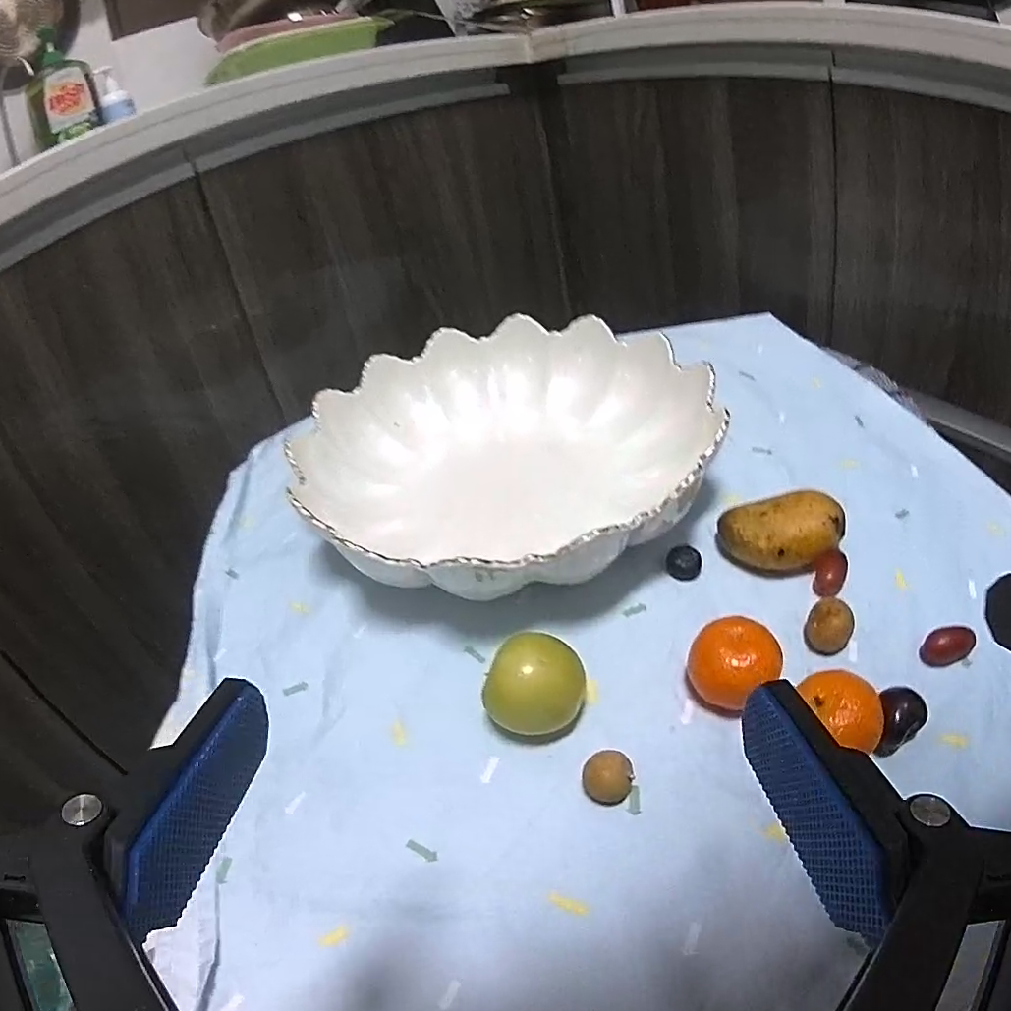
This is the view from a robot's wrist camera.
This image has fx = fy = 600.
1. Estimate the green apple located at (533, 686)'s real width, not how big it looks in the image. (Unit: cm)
around 4.6 cm
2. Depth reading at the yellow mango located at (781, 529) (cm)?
around 30.5 cm
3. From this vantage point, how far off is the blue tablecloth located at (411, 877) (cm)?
around 22.1 cm
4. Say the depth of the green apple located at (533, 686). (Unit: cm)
around 24.9 cm
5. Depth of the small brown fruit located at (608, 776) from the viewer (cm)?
around 23.1 cm
